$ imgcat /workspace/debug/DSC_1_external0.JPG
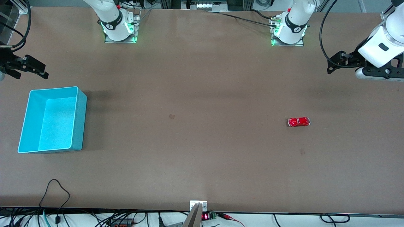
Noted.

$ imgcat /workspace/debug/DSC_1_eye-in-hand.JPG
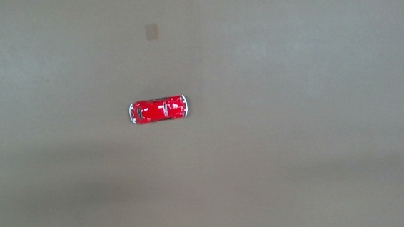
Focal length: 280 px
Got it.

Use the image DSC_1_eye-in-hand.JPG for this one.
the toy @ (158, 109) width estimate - 0.042 metres
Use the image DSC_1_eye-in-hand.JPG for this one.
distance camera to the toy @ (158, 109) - 0.543 metres
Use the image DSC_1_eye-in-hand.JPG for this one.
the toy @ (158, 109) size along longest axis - 0.118 metres
